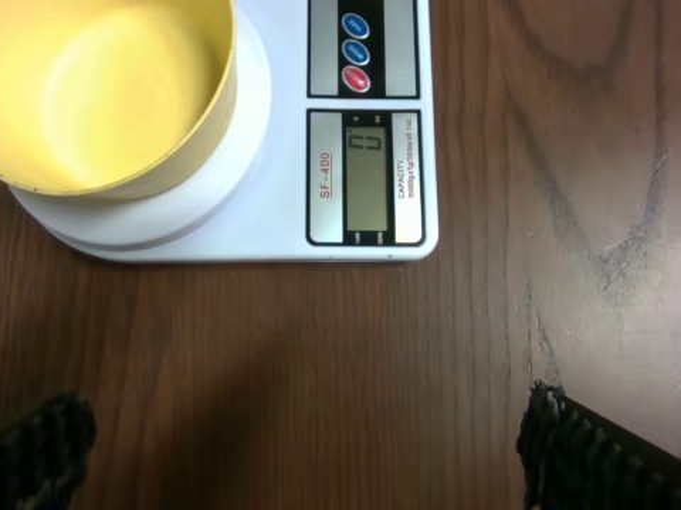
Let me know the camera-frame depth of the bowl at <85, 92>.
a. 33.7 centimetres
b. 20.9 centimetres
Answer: b
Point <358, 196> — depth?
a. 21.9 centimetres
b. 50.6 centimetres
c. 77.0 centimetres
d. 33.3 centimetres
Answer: a
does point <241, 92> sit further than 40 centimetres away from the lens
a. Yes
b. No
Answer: b
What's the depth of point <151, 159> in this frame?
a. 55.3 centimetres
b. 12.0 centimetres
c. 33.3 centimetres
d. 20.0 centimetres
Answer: d
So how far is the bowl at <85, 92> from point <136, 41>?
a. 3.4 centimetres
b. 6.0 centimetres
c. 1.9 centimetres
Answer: a
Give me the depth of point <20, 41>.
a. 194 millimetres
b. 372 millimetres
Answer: a
